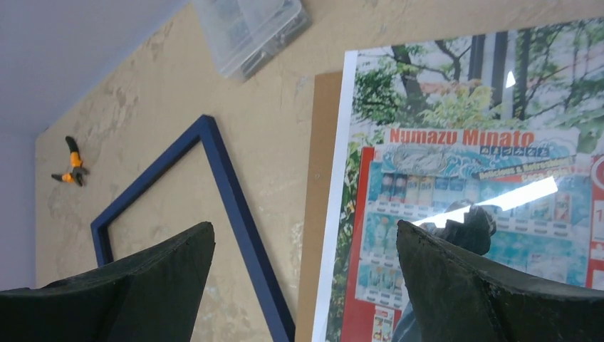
greater camera distance (the point at (32, 105), the point at (61, 46))	The point at (32, 105)
greater camera distance (the point at (319, 187), the point at (464, 211))	The point at (319, 187)
greater camera distance (the point at (466, 295), the point at (366, 187))	The point at (366, 187)
the point at (466, 295) ↔ the point at (319, 187) distance	252 mm
distance between the point at (366, 187) and the point at (61, 46)	606 mm
d(the point at (582, 199), the point at (464, 211))	79 mm
the point at (582, 199) z-depth	225 mm
